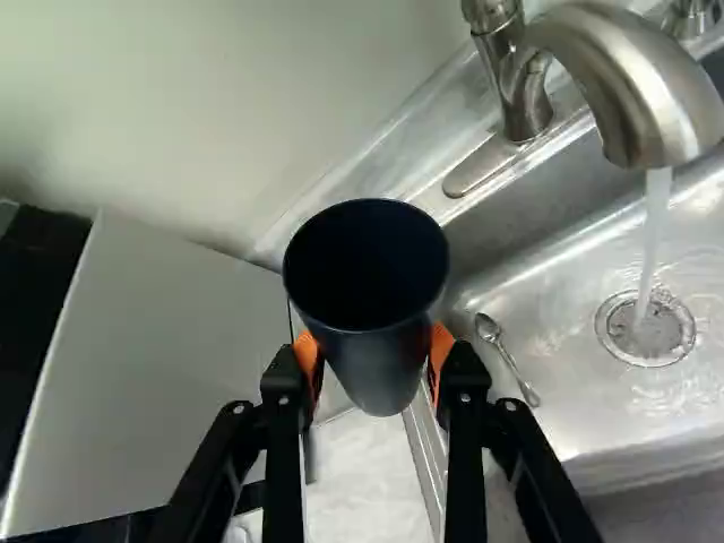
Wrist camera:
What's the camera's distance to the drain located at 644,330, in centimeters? About 39.7 cm
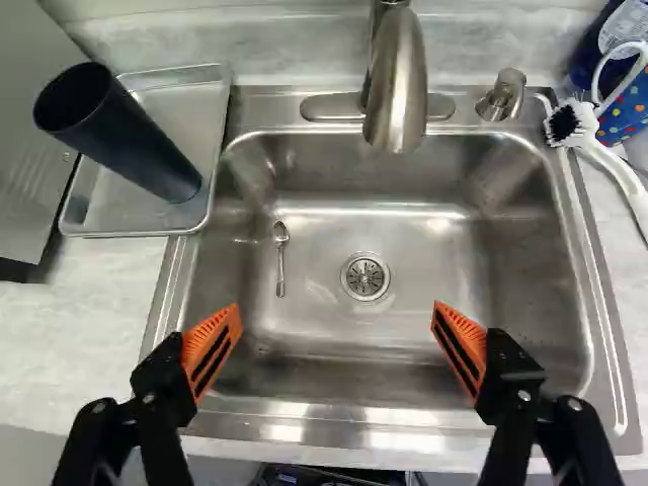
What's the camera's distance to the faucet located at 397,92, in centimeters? About 18.1 cm
